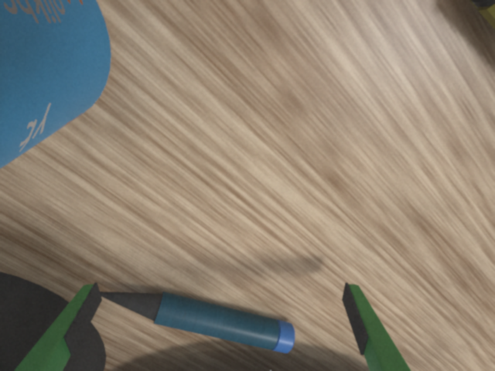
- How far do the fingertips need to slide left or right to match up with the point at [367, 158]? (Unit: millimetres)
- About 57 mm to the right.
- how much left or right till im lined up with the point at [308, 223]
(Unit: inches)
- Estimate: 1.5 in to the right.
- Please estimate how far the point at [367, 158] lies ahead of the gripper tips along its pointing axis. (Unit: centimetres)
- Something like 1.6 cm.
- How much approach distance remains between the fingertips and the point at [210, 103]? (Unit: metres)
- 0.013 m in the pointing direction.
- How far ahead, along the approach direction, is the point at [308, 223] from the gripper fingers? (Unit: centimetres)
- It's 1.6 cm.
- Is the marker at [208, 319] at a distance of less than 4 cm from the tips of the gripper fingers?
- yes
